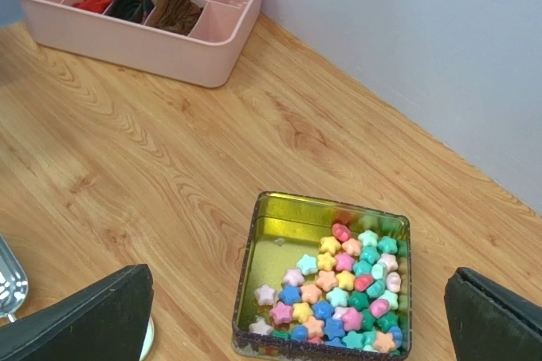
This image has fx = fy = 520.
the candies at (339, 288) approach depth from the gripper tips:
214 mm
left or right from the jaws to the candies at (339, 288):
Right
